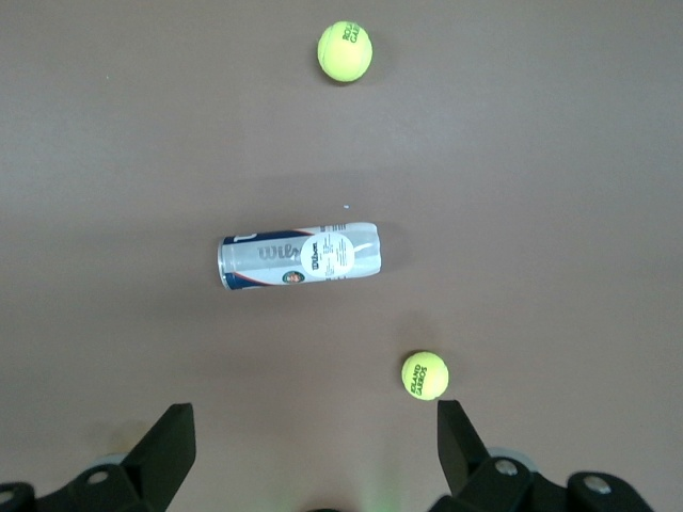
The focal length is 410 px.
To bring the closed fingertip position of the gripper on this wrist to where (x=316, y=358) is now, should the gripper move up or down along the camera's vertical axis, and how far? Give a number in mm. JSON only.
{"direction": "down", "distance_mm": 98}

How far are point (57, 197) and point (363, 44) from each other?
47.3 centimetres

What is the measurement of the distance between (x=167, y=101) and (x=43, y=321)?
38.4 centimetres

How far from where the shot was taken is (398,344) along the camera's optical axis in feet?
2.09

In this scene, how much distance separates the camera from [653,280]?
0.62m

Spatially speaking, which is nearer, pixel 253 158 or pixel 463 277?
pixel 253 158

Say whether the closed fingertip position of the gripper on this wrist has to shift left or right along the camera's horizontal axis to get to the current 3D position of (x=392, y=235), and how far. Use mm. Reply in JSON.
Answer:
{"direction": "right", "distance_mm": 81}

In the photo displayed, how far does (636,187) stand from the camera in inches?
23.21

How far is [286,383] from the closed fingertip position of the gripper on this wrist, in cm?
51.2

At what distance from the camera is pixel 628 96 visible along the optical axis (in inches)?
22.15

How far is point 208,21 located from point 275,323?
0.43 m

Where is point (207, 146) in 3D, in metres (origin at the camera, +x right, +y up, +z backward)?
(-0.189, 0.154, -0.571)

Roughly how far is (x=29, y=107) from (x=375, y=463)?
0.74 meters

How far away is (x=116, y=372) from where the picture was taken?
2.108 ft

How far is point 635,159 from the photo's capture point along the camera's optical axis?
22.87 inches

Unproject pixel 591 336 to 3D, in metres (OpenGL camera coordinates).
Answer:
(0.387, -0.123, -0.640)

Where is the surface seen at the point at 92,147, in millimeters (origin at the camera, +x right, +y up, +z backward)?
(-350, 153, -569)

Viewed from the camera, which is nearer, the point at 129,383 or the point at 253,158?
the point at 253,158

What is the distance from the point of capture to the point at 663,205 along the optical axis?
0.60 metres

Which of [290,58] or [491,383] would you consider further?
[491,383]

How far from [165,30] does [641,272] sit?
2.493 ft

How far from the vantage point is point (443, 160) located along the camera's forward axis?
0.58 m

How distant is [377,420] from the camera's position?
2.189ft

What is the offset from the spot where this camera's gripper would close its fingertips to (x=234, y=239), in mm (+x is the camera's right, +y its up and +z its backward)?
(-135, 84, -384)

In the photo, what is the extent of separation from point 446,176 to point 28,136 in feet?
1.91
